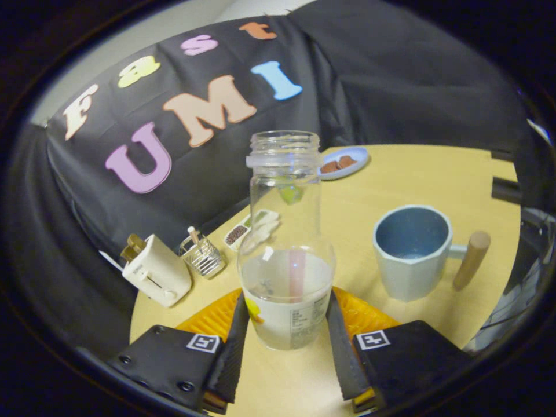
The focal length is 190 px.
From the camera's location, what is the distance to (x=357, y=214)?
1.315ft

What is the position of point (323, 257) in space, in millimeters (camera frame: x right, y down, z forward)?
(25, 31, 99)

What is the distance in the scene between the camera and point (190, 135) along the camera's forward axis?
73.1 centimetres

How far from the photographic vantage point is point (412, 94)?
57.5cm

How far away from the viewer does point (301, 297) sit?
0.093 meters

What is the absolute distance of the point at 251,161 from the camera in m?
0.095

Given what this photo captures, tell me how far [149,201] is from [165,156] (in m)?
0.244

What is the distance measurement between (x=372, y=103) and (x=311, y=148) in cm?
109.8

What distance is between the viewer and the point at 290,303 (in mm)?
93

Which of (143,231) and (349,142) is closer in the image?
(143,231)

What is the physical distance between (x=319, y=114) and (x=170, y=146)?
2.556 feet

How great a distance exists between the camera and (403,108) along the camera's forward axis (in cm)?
67.9

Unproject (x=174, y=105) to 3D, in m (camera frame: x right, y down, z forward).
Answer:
(-0.488, -0.551, 0.654)

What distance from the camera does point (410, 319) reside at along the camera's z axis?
0.557 ft

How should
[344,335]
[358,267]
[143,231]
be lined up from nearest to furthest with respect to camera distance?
1. [344,335]
2. [358,267]
3. [143,231]

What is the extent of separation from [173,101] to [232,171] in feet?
1.695

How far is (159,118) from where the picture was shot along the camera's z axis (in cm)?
64.8

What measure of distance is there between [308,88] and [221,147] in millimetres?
610

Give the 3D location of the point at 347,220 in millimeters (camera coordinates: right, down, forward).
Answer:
(153, 31, 400)

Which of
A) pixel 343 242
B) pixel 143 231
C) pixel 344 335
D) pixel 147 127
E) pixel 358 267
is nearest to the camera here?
pixel 344 335

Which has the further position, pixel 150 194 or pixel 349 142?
pixel 349 142

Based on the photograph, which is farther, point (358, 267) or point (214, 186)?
point (214, 186)

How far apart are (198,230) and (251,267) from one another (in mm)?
844
